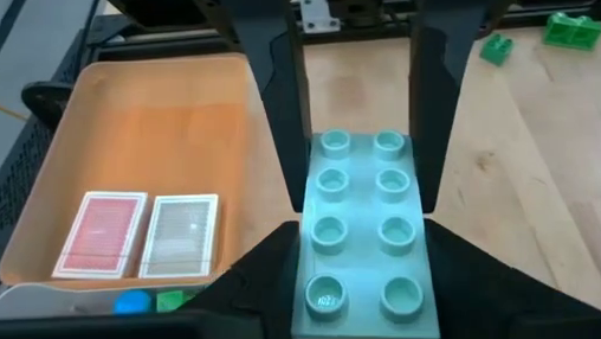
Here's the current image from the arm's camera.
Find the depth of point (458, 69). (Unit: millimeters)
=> about 104 mm
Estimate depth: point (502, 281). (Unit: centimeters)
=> about 6.6 cm
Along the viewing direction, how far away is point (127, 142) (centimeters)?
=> about 46.6 cm
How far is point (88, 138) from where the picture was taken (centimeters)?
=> about 43.9 cm
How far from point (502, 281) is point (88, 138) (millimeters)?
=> about 465 mm
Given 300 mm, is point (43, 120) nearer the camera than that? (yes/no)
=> no
